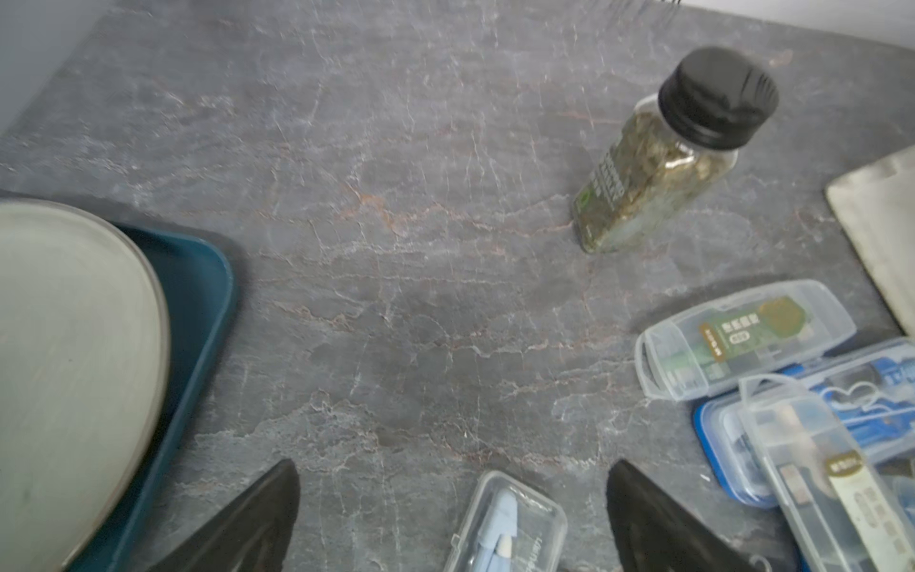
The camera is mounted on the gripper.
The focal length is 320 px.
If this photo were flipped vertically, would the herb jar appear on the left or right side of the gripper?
right
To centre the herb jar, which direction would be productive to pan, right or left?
right
